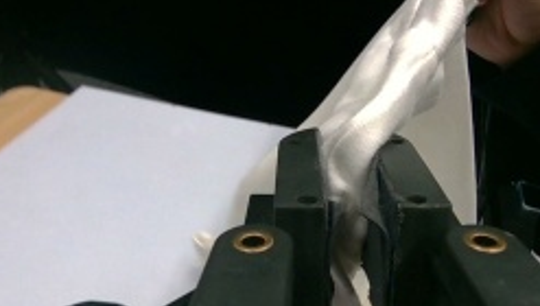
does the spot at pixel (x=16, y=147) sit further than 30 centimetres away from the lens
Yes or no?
yes
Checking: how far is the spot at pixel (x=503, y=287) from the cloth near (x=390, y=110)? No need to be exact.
5 centimetres
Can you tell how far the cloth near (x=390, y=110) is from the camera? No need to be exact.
11 centimetres
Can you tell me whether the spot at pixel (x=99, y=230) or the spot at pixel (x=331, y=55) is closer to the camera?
the spot at pixel (x=99, y=230)
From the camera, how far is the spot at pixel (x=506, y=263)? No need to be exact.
7 centimetres
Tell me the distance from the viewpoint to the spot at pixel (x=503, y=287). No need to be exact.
6 centimetres
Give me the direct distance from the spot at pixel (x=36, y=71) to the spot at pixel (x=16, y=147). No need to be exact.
114 centimetres
